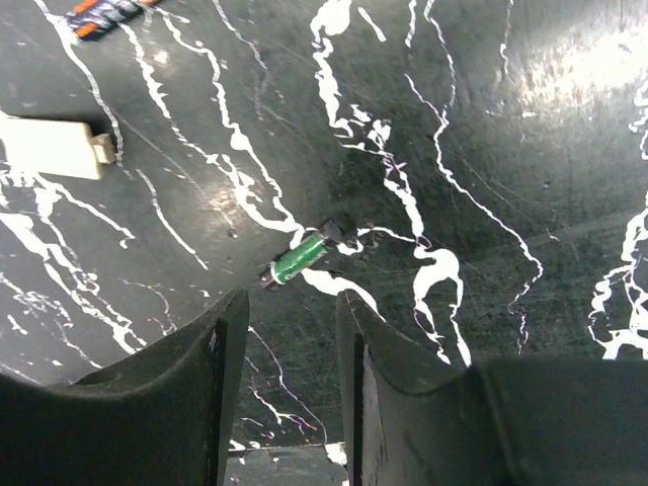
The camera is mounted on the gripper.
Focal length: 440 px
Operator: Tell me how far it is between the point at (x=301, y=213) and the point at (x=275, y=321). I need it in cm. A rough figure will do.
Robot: About 6 centimetres.
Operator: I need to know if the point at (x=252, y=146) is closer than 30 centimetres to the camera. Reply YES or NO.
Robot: YES.
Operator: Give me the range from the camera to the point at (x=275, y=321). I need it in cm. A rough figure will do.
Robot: Looks like 21 centimetres.
